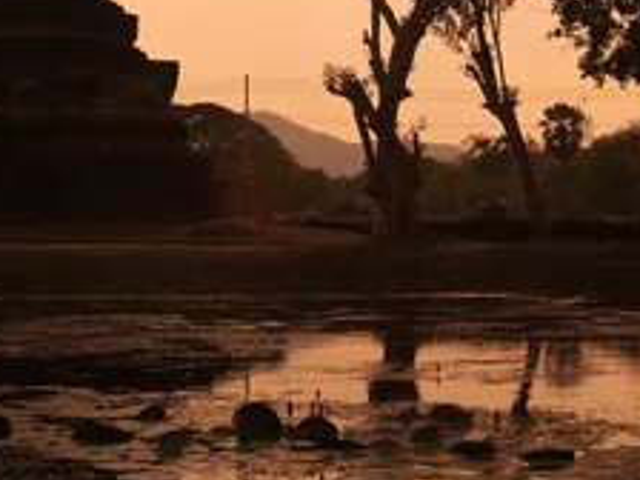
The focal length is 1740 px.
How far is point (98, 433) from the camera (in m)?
9.840
